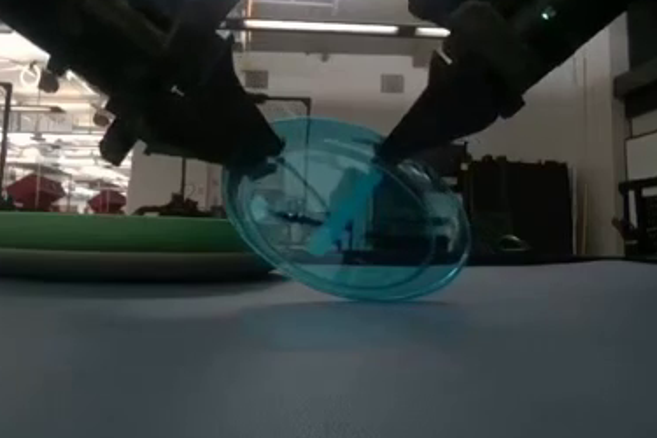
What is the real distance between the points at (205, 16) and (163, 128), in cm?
11.3
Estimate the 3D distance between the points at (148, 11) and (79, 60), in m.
0.052
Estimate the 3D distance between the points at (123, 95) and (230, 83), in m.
0.065
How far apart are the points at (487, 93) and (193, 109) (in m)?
0.185
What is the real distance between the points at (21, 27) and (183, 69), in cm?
10.9
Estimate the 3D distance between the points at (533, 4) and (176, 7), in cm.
23.2
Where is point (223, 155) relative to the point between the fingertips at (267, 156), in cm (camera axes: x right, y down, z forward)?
-2.9, -0.1, -0.3
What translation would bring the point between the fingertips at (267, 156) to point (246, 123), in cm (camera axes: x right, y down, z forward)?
-1.2, -2.0, -2.7
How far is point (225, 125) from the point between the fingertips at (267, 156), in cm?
4.9
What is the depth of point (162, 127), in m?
0.375
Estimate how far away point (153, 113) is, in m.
0.379
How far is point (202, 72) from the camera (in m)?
0.326
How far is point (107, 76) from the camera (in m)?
0.337
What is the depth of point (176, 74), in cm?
30.1
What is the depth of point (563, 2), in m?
0.363
